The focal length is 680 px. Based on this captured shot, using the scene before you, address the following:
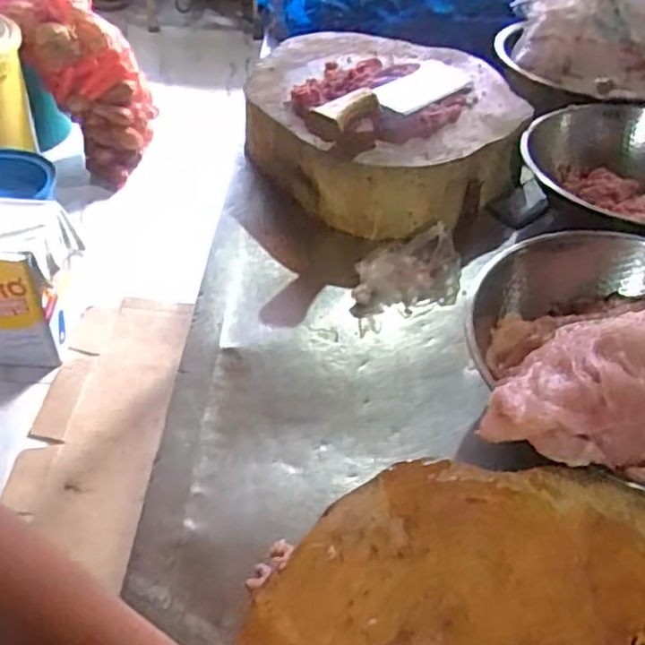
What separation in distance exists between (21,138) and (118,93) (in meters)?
0.394

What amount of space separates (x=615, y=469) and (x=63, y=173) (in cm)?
228.9

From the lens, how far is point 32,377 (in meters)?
1.745

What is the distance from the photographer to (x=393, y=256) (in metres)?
0.863

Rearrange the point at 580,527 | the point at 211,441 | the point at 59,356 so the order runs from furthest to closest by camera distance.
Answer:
the point at 59,356
the point at 211,441
the point at 580,527

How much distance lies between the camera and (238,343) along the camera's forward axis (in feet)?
2.577

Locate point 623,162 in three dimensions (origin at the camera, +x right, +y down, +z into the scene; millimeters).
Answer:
(466, -248, 1061)

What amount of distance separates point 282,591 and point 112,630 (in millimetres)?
169

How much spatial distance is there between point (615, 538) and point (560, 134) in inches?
28.14

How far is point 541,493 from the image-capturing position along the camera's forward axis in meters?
0.559

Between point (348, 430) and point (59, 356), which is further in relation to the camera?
point (59, 356)

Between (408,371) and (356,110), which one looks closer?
(408,371)

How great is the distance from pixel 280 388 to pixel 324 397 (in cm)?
4.9

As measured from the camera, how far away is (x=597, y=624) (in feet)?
1.566

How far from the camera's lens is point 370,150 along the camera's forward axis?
0.920 meters

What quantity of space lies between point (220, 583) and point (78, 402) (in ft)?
4.036

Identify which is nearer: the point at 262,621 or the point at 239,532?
the point at 262,621

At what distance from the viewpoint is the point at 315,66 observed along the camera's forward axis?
1.123 metres

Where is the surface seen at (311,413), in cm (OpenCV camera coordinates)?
(-1.2, 9.7, 72.8)

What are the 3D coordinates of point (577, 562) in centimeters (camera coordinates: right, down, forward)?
(19.1, 18.0, 51.3)

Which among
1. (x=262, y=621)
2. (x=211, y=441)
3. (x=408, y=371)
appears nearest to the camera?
(x=262, y=621)

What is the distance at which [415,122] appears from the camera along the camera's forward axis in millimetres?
950

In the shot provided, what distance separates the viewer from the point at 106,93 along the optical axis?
90.29 inches
